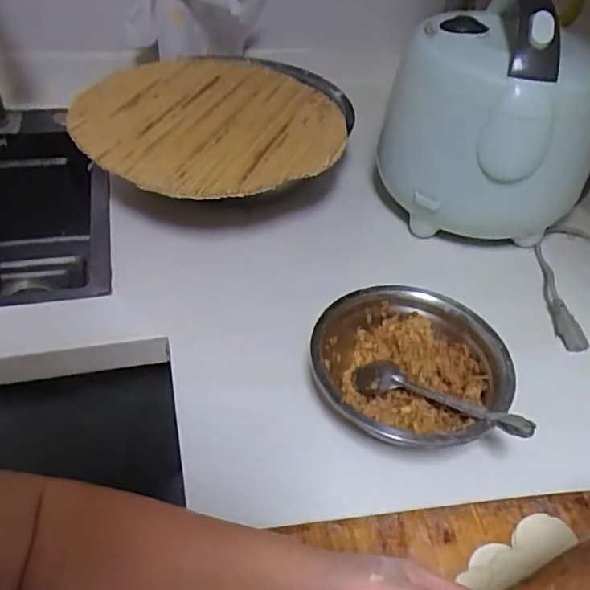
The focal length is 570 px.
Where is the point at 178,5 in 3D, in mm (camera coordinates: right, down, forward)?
(-163, -403, 788)

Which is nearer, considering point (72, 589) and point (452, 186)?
point (72, 589)

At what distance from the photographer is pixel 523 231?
0.678 meters

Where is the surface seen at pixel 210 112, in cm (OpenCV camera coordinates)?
(-10.7, -23.0, 71.8)

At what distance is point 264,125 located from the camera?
0.710 metres

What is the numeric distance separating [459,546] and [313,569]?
14.4cm

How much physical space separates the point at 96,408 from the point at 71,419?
0.030 m

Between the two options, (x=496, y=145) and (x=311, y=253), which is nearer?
(x=496, y=145)

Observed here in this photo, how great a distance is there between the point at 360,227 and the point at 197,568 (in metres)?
0.479

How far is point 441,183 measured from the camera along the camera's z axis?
66.9cm

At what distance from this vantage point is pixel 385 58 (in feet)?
3.472

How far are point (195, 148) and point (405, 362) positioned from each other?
341 millimetres

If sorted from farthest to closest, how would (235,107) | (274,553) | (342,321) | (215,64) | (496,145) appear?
(215,64) > (235,107) > (496,145) > (342,321) > (274,553)

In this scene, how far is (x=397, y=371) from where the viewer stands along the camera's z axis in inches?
20.46

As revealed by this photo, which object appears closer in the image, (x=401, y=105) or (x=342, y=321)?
(x=342, y=321)

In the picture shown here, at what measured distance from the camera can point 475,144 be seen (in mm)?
627

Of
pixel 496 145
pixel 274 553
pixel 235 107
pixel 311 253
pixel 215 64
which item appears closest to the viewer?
pixel 274 553

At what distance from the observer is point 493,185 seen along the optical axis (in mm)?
624

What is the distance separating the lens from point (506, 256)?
2.303 ft

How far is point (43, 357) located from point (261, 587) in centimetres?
32.8

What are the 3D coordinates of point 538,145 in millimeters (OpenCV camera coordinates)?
(250, -153, 581)

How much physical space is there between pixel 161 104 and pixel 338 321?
37.9 centimetres

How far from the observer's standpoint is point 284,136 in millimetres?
687
